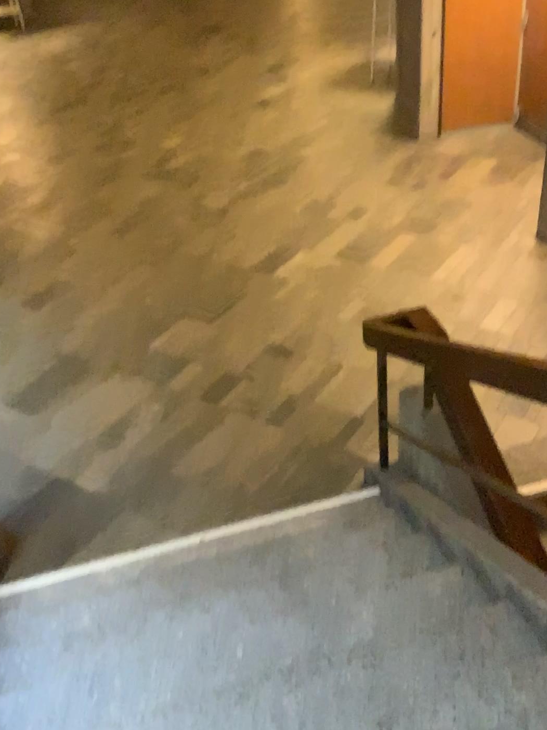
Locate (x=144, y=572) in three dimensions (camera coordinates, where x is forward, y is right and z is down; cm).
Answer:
(367, -57, 91)

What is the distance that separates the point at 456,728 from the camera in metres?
2.17

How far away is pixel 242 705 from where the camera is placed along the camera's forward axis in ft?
8.12

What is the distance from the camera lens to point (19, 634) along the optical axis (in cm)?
325

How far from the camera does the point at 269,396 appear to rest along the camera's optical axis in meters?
4.99

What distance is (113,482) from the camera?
4.49m

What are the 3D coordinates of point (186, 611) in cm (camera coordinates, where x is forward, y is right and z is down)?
(320, -33, 95)

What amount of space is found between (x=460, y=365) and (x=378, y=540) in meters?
1.11

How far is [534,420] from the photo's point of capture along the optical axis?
4719mm

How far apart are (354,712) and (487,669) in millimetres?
412

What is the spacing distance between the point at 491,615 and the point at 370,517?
1125mm

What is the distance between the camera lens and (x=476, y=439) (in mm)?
3210

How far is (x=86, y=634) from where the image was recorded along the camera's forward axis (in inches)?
124

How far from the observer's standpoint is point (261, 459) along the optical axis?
4.53 metres

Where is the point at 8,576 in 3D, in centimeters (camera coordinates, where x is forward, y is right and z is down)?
(386, -122, 97)

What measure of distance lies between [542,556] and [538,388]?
3.99 ft
